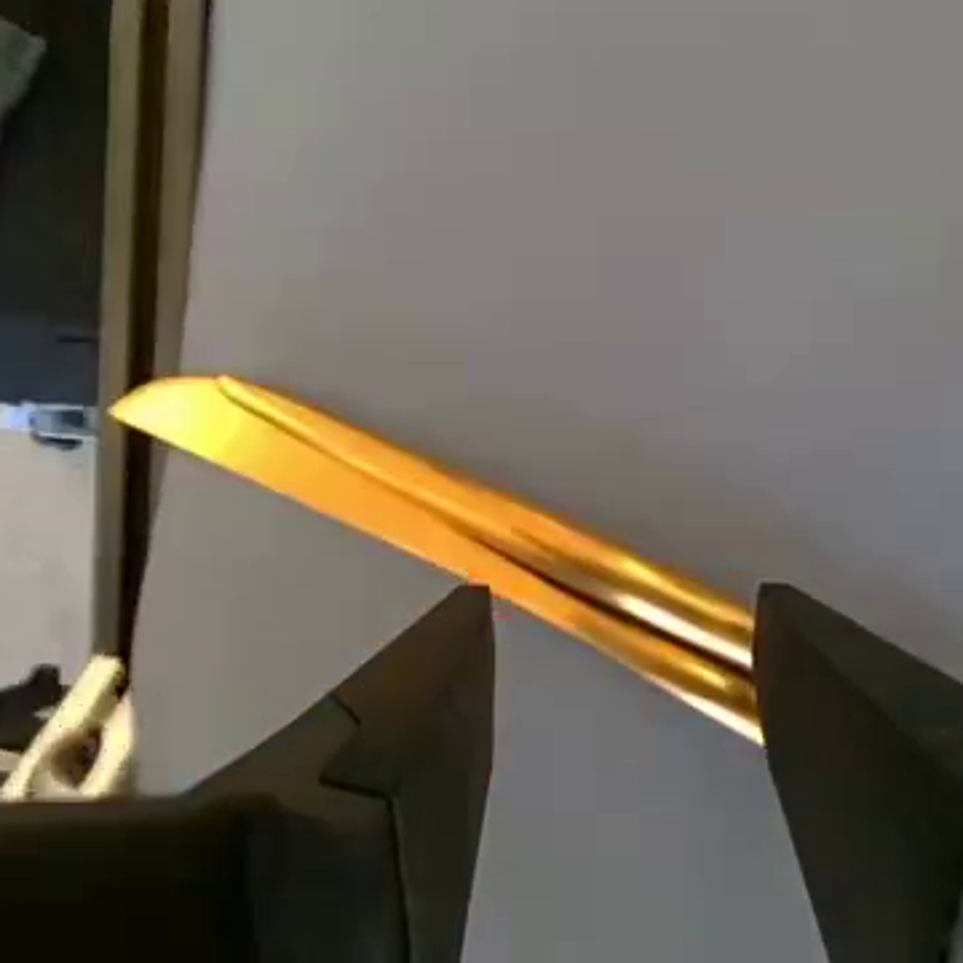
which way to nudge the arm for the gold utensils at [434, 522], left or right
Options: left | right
left
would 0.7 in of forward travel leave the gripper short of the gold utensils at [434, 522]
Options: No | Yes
Yes
